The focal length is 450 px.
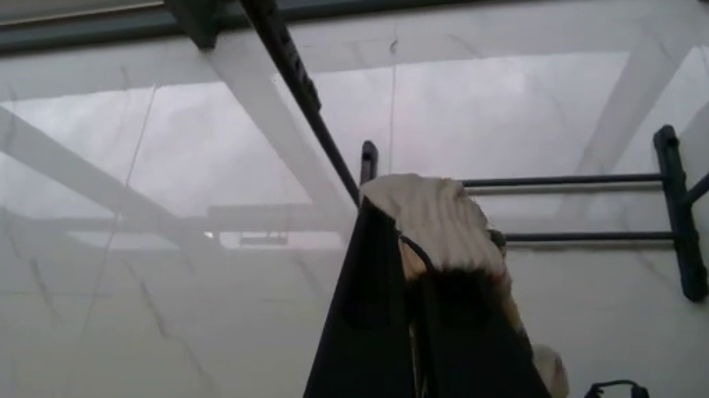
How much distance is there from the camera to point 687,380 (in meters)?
0.888

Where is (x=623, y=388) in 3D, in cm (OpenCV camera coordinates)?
(54.6, 38.7, 90.4)

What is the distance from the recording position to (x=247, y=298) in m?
1.138

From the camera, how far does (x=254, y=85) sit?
1409 millimetres

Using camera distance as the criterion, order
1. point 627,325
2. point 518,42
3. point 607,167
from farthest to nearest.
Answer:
1. point 518,42
2. point 607,167
3. point 627,325

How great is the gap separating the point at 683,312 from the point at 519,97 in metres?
0.629

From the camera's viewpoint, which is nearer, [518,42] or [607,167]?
[607,167]

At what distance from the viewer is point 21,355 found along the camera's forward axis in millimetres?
1191

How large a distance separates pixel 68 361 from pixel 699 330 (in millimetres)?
1478

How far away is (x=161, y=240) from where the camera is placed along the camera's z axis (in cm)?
125.2

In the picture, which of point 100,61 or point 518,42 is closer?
point 518,42

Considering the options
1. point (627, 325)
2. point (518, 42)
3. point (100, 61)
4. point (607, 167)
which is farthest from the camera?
point (100, 61)

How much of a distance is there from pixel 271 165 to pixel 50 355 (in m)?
0.761

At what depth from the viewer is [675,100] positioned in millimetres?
1117

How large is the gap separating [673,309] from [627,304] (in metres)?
0.088

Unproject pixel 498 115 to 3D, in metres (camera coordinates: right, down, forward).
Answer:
(0.383, -0.221, 1.200)

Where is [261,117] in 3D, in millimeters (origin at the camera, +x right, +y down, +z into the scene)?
(-280, -244, 1355)

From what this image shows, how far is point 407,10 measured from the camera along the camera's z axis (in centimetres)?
139.3

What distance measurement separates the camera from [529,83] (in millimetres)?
1216

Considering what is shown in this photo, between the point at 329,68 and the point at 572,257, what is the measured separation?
854mm

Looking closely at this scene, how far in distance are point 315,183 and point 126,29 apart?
930mm

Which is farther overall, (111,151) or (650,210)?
(111,151)

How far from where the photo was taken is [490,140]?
1177mm
